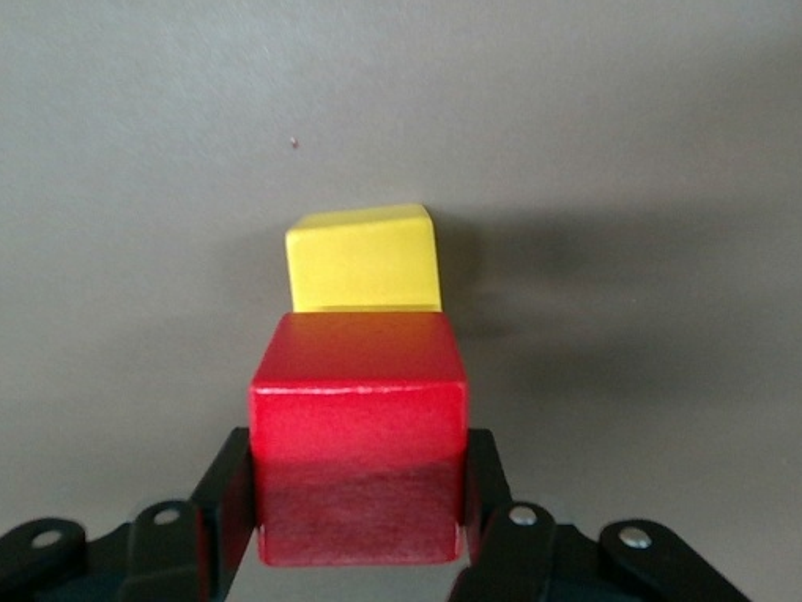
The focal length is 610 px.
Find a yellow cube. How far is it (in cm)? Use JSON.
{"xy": [364, 259], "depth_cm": 19.9}
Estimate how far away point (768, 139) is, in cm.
24.8
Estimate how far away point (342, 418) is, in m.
0.145
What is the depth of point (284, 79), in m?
0.240
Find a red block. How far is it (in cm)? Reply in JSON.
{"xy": [358, 437], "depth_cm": 14.5}
